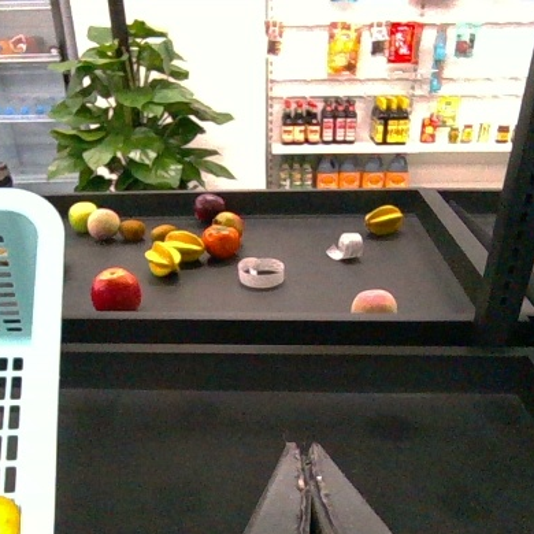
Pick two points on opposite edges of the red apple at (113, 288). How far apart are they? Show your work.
Actual span ≈ 8.5 cm
Edge pixels: (92, 288), (140, 288)
Span in the image = 140 − 92 = 48 px
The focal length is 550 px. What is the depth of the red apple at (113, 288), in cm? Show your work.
Distance from the camera = focal length × actual span / span in the image = 550 × 8.5 / 48 = 97.4 cm
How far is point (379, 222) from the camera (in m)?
1.301
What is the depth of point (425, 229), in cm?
135.2
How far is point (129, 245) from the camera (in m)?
1.295
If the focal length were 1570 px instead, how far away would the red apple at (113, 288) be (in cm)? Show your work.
Distance from the camera = focal length × actual span / span in the image = 1570 × 8.5 / 48 = 278.0 cm
